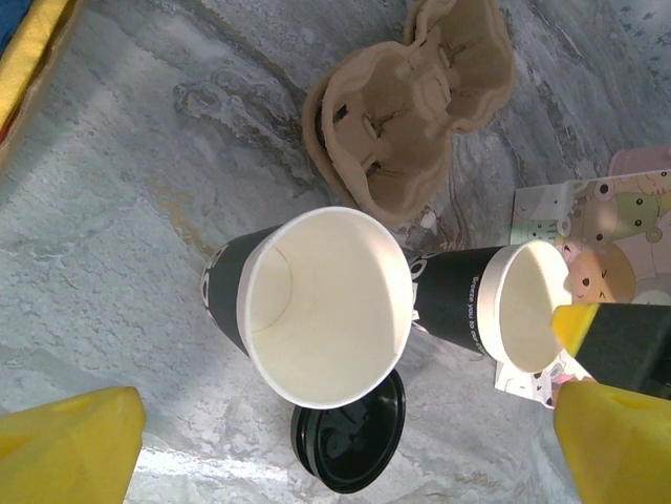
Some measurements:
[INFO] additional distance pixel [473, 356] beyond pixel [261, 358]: 23 centimeters
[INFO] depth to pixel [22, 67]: 16 centimeters
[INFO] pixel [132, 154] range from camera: 23 centimeters
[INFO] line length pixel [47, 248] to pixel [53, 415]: 17 centimeters
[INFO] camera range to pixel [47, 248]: 21 centimeters
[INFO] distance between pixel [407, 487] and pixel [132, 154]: 34 centimeters
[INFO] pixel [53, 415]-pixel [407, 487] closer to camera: Pixel [53, 415]
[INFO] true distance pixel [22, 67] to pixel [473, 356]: 39 centimeters
